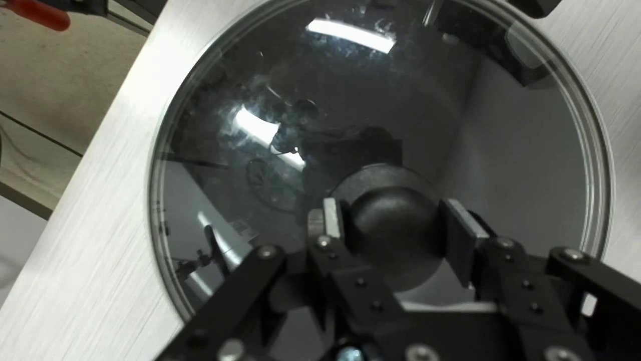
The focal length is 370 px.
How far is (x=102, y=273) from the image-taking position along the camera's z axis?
319 mm

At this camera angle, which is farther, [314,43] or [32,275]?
[32,275]

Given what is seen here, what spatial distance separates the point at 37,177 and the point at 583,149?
1.57 metres

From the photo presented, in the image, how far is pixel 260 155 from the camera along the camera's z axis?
209 millimetres

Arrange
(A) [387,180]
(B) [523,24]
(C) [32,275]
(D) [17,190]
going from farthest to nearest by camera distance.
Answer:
(D) [17,190], (C) [32,275], (B) [523,24], (A) [387,180]

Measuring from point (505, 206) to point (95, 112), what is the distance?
4.472 ft

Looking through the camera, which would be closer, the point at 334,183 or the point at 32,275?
the point at 334,183

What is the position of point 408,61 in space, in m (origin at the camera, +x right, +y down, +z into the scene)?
(0.048, -0.066, 0.203)

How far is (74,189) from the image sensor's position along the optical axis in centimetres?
30.8

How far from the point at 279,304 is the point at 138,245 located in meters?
0.25

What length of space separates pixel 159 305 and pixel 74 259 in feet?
0.27

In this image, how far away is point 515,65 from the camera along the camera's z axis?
20.3cm

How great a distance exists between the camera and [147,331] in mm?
328

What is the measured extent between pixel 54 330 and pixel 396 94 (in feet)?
1.15

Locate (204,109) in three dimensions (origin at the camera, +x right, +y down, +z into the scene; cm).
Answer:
(-6.6, -4.1, 20.6)

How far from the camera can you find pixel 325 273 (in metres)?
0.11

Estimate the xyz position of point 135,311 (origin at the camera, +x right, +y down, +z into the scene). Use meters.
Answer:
(-0.164, 0.115, 0.325)

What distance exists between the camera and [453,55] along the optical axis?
0.665ft

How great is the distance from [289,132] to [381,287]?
0.13 metres

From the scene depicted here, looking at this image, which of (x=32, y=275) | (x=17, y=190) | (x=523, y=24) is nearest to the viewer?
(x=523, y=24)

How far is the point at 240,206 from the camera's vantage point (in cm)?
21.3

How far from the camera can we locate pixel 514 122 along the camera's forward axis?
0.21m

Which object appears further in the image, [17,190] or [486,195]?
[17,190]
